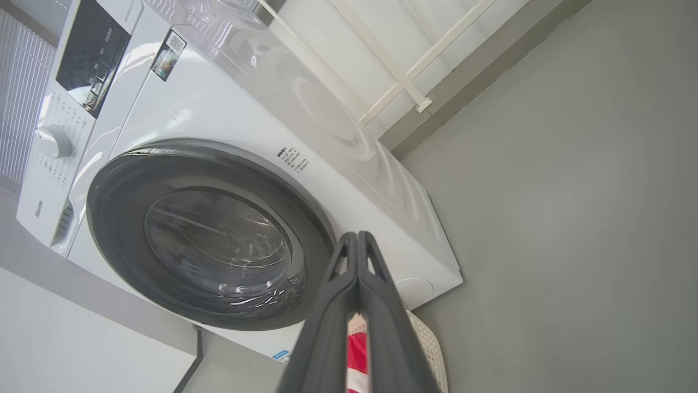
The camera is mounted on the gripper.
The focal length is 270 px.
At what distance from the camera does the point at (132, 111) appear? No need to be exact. about 0.42m
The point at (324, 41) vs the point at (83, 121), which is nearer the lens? the point at (83, 121)
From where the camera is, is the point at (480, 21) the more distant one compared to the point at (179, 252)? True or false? true
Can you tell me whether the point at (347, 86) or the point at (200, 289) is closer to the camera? the point at (200, 289)
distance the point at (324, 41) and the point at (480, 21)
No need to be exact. about 0.67m
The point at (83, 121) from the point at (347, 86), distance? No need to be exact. about 0.99m
